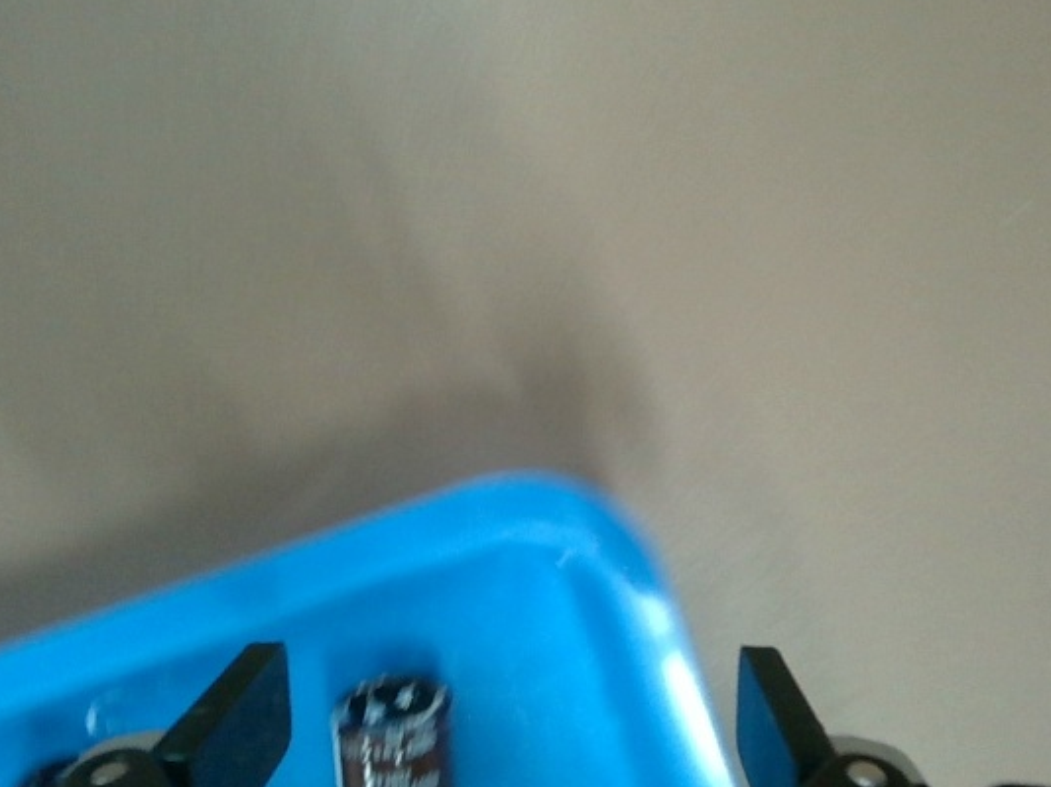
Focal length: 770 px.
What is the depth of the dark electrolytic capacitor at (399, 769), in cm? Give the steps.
True span ≈ 2.7 cm
Edge pixels: (339, 772), (450, 768)
Apparent span = √((450 - 339)² + (772 - 768)²) = 111 px
Distance = focal length · true span / apparent span = 770 · 2.7 / 111 = 18.7 cm
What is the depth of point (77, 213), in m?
0.185
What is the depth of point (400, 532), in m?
0.170
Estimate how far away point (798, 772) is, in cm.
11.3
